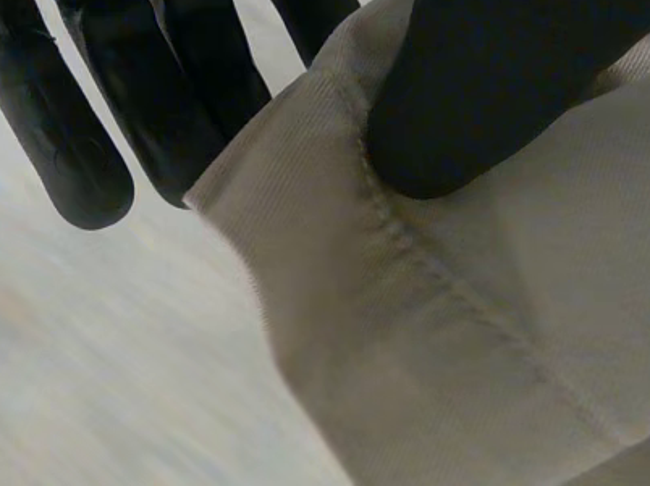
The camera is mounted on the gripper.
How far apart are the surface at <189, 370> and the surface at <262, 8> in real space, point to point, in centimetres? About 32.6 centimetres.
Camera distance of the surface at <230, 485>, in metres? Roughly 0.505 metres from the viewpoint.
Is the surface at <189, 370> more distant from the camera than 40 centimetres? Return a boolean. true
